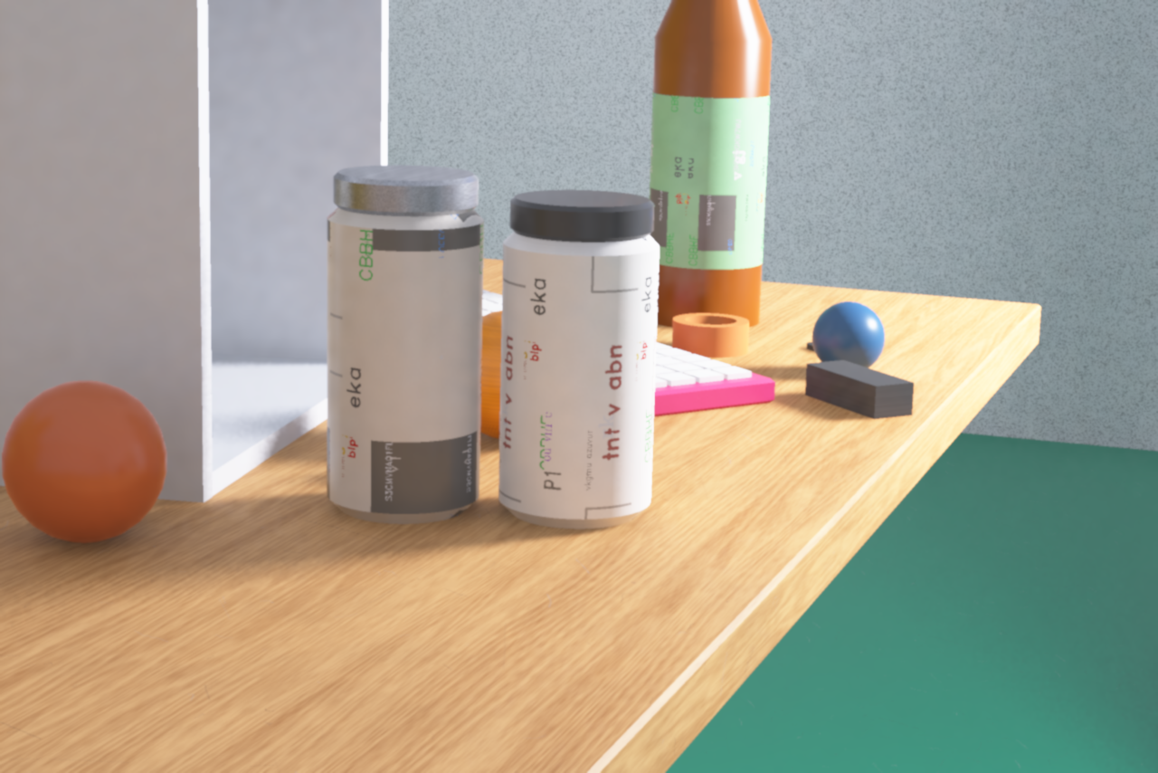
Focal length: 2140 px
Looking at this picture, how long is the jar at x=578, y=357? I'd put the jar at x=578, y=357 at 0.15 m.
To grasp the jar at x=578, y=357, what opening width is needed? The jar at x=578, y=357: about 0.07 m.
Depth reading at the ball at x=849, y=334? I'd estimate 1.24 m.
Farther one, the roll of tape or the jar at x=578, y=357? The roll of tape is the more distant one.
